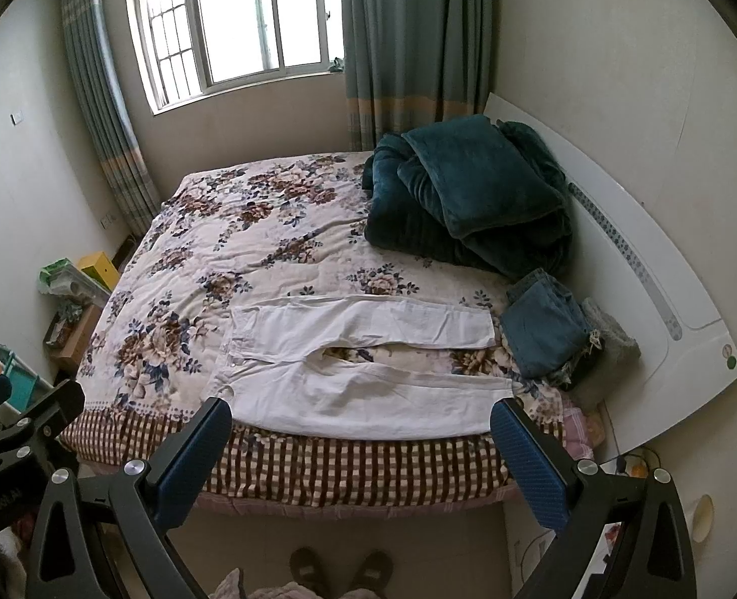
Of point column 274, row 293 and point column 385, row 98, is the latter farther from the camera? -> Yes
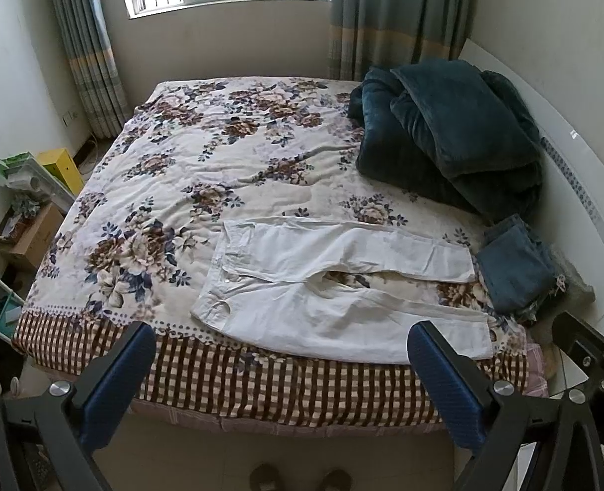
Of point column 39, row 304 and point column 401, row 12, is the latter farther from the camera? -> Yes
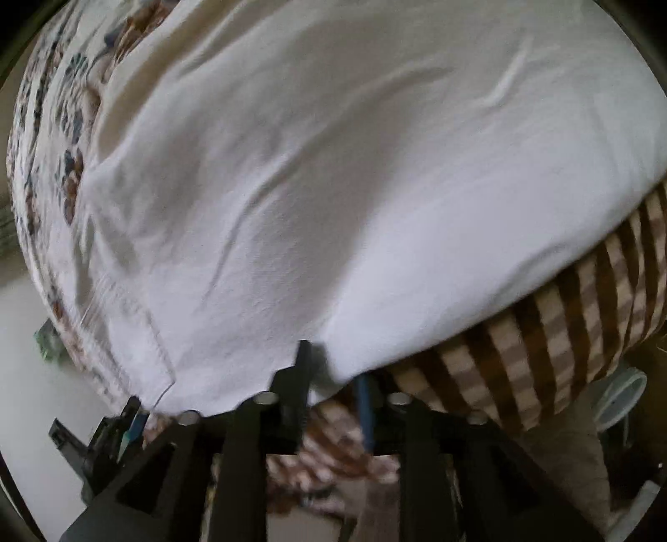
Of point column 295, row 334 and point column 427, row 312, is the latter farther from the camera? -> No
